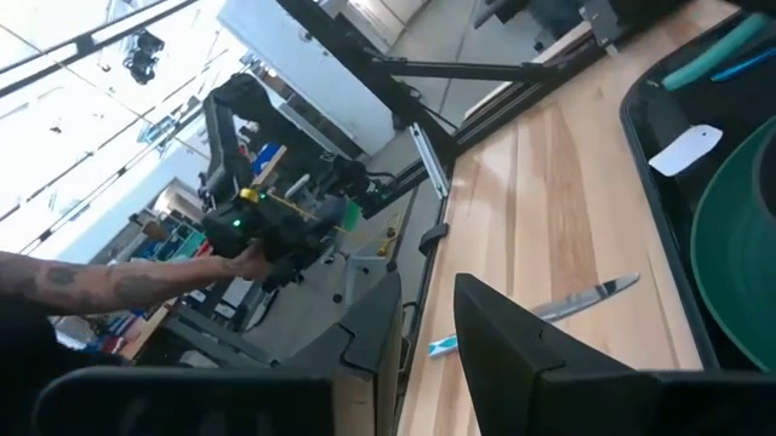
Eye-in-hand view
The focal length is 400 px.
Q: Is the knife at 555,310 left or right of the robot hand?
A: right
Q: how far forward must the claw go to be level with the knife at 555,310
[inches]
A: 8.3 inches
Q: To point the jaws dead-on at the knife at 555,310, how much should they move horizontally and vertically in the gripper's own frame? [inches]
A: right: 5.6 inches; down: 5.8 inches
